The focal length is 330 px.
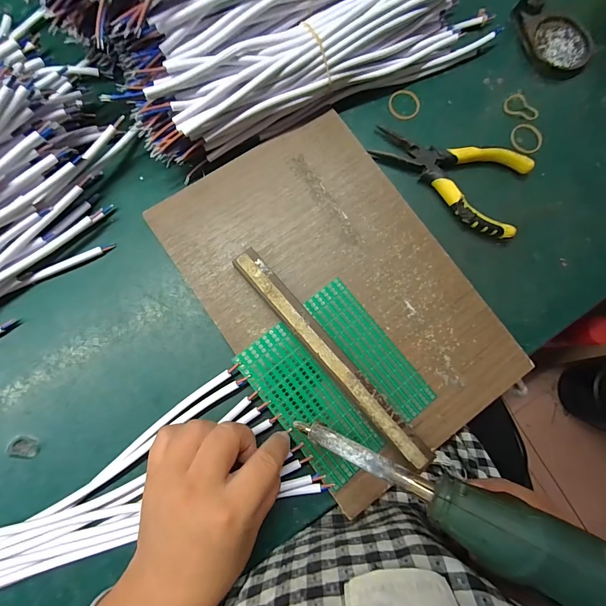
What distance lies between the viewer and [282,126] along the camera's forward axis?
305 millimetres

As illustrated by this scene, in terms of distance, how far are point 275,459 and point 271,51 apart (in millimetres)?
300

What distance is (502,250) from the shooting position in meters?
0.31

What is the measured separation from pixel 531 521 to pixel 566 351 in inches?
30.26

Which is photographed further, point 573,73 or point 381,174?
point 573,73

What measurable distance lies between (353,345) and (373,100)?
0.783 ft

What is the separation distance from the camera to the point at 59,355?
266 mm

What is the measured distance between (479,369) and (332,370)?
0.13 meters

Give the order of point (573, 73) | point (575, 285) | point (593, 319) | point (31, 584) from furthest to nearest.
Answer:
point (593, 319) → point (573, 73) → point (575, 285) → point (31, 584)

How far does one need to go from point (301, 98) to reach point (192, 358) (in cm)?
24.1

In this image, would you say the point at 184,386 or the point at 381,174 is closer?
the point at 184,386

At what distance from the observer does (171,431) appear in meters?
0.22

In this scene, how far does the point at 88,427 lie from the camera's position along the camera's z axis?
25.5 centimetres

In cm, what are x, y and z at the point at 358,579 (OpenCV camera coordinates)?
(3.1, 15.3, 18.3)

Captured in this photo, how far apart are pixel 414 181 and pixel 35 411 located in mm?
375

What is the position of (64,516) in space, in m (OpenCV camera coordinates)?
(-0.173, 0.156, 0.240)

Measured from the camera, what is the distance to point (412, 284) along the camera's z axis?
0.950 feet

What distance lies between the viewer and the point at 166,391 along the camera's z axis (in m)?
0.26

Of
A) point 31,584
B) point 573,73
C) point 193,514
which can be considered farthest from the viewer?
point 573,73

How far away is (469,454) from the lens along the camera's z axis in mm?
373

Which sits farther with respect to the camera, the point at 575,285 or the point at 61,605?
the point at 575,285

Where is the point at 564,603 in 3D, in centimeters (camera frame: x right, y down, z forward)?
(12.9, 14.7, 16.2)

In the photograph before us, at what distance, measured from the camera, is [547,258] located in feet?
1.01
